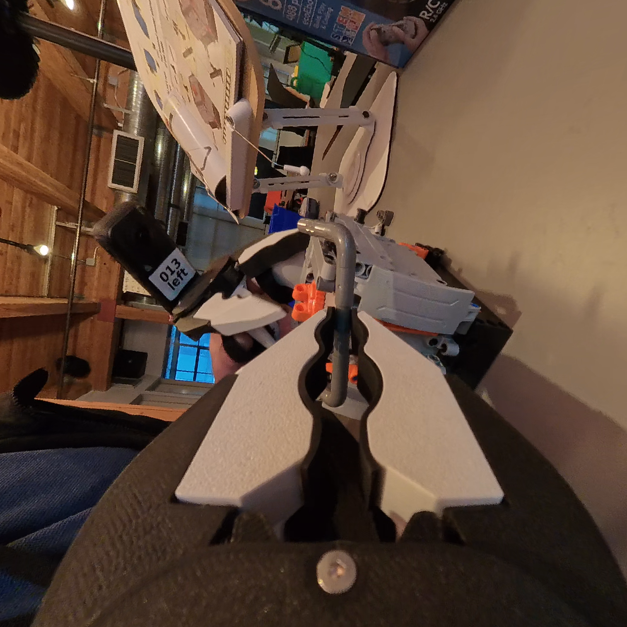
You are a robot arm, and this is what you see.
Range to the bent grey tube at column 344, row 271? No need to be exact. 0.13 meters
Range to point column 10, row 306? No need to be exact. 3.36 meters
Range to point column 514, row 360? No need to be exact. 0.17 meters
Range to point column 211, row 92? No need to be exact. 0.40 meters
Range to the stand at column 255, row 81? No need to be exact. 0.34 meters
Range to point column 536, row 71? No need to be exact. 0.19 meters
